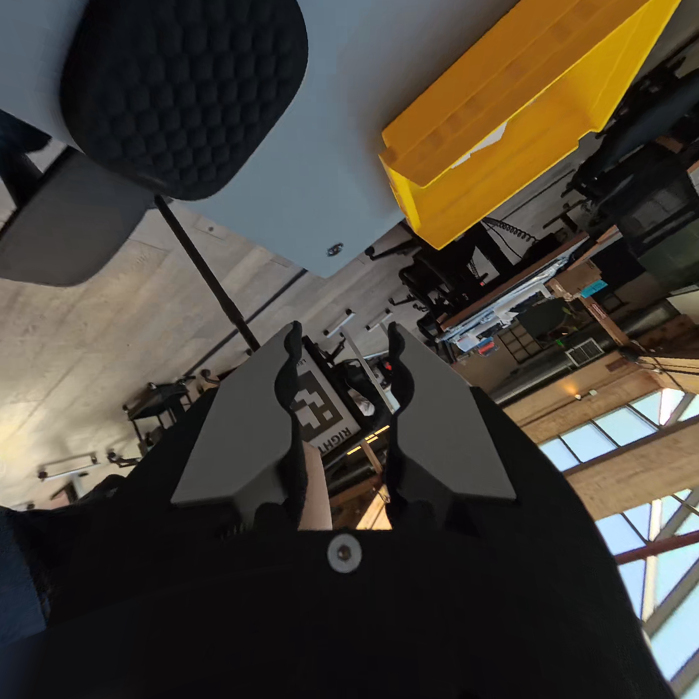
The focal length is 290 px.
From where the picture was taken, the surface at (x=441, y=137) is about 1.1 ft away.
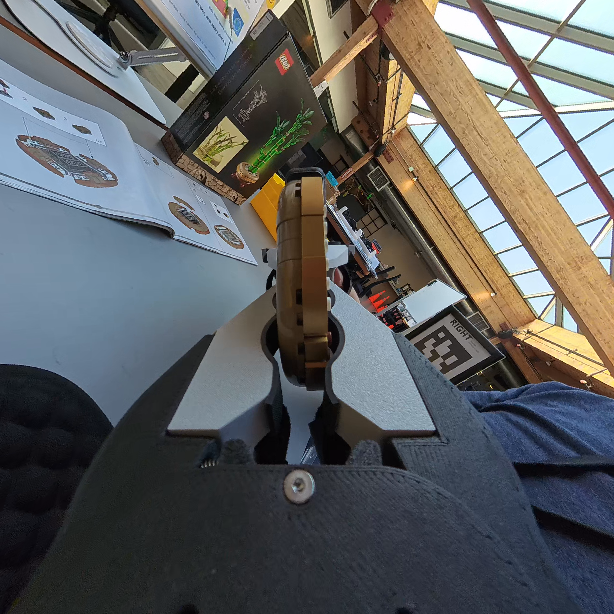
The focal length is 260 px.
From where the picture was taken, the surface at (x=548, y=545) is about 0.6 ft away.
